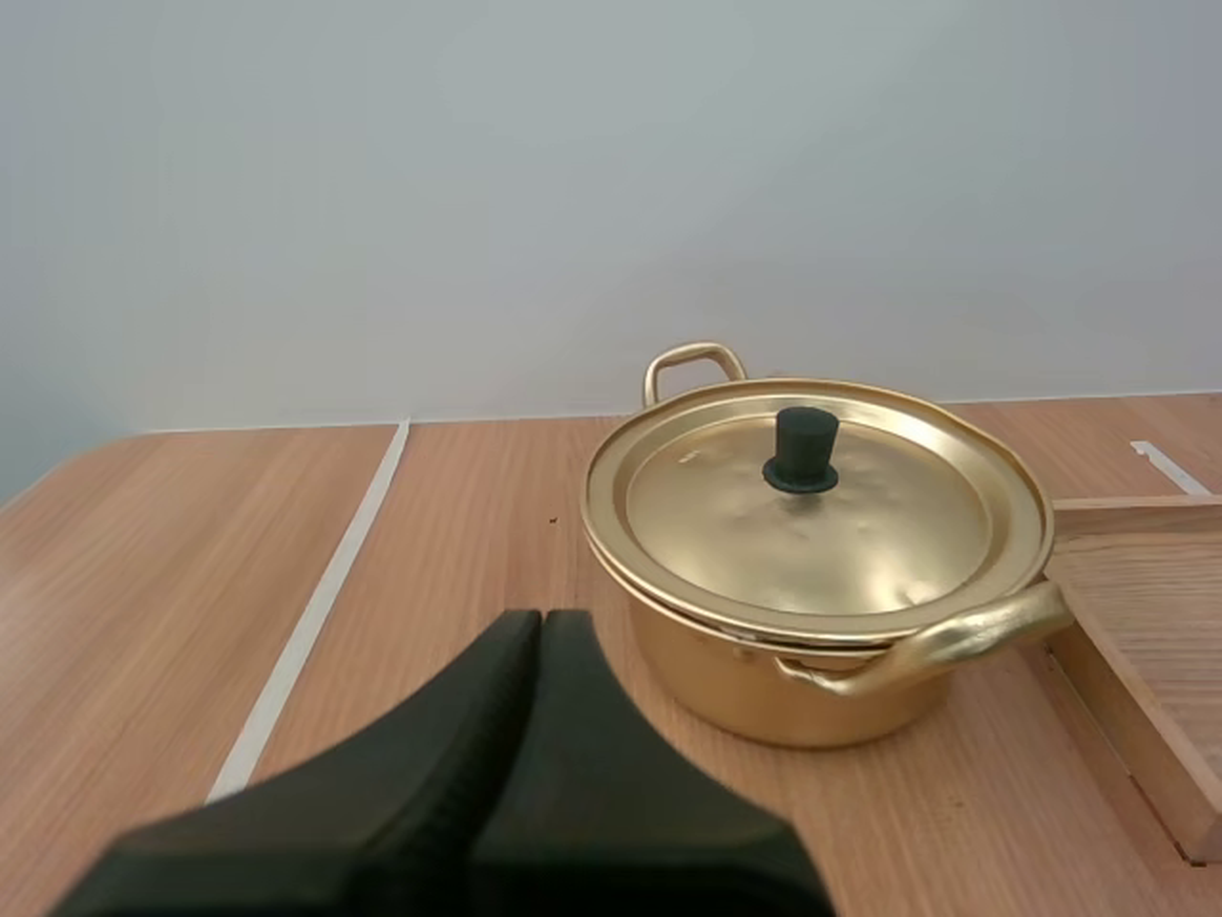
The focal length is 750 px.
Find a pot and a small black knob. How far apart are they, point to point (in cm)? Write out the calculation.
Pot: pixel (821, 545), depth ~ 24.9 cm
Small black knob: pixel (799, 469), depth ~ 27.2 cm
Gap in the image plane ~ 2.5 cm
Depth gap = 27.2 - 24.9 = 2.3 cm
Straight-line distance = sqrt(gap in the image plane**2 + depth gap**2) = sqrt(2.5**2 + 2.3**2) = 3.4 cm
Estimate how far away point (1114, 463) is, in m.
0.419
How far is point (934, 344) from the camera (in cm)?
47.2
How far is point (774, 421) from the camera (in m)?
0.329
